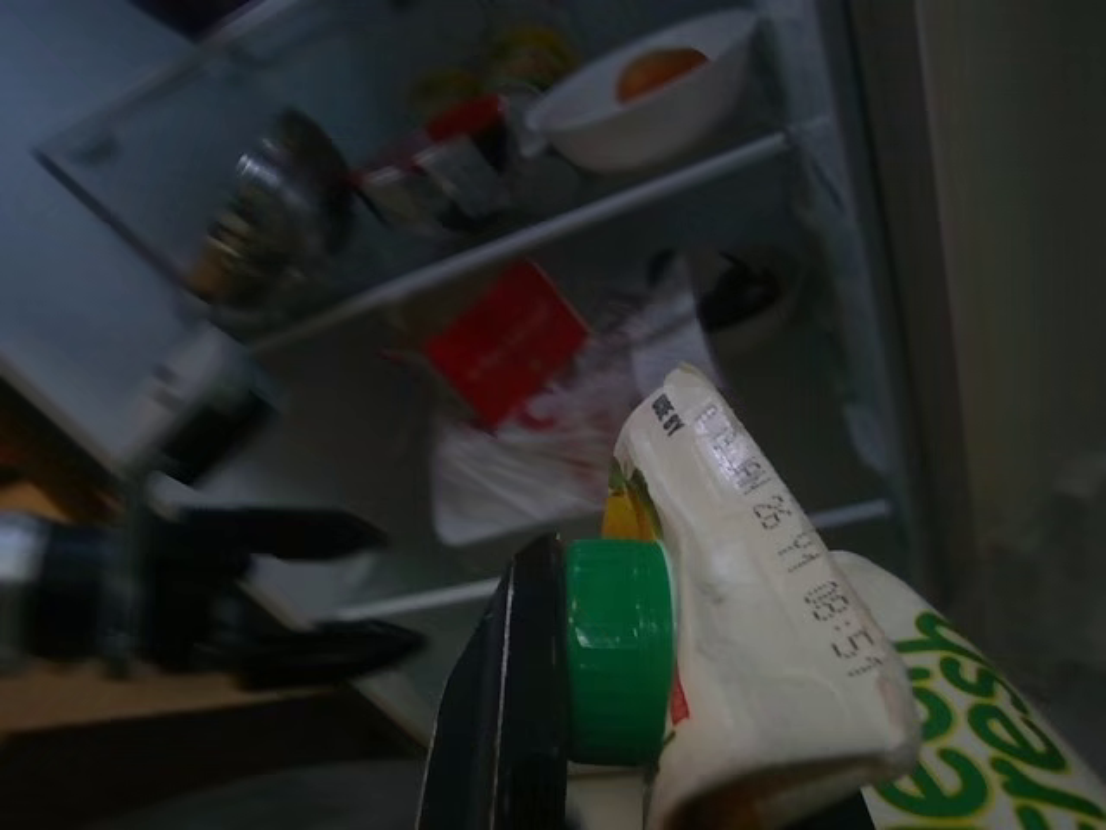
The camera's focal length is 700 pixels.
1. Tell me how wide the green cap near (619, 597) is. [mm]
Roughly 11 millimetres.
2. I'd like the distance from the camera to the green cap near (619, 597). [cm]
The camera is 7.6 centimetres from the green cap near (619, 597).
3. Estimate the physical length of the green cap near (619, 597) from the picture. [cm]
I'd guess 2.4 centimetres.
